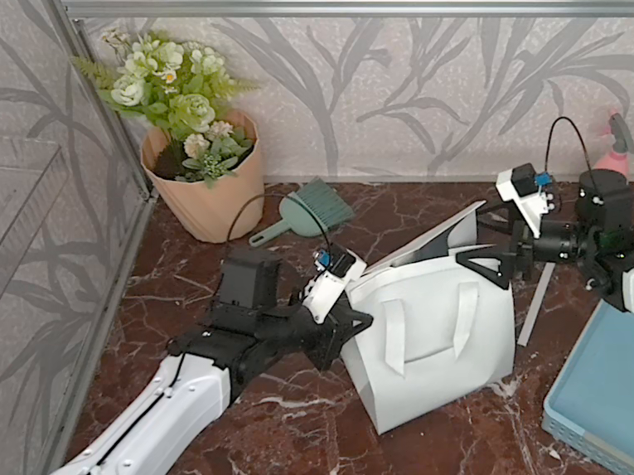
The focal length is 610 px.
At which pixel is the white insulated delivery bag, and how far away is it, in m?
(438, 331), 0.847 m
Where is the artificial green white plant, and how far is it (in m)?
(200, 144), 1.012 m
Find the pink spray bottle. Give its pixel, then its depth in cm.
(617, 162), 108.8 cm
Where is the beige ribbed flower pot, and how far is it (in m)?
(216, 210), 1.053 m
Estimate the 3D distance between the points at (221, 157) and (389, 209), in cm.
33.8
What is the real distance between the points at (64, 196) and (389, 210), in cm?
56.6
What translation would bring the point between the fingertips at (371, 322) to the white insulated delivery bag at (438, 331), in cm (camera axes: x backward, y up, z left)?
-2.5, -1.5, -9.2
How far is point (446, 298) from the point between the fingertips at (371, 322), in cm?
10.6
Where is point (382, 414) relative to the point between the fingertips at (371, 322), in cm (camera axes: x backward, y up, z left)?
-3.4, -13.3, -1.3
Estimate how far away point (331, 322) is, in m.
0.74
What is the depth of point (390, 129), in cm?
118.8
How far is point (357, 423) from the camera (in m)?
0.92
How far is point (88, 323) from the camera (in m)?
1.08
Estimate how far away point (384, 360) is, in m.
0.80
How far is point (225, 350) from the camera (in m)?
0.60
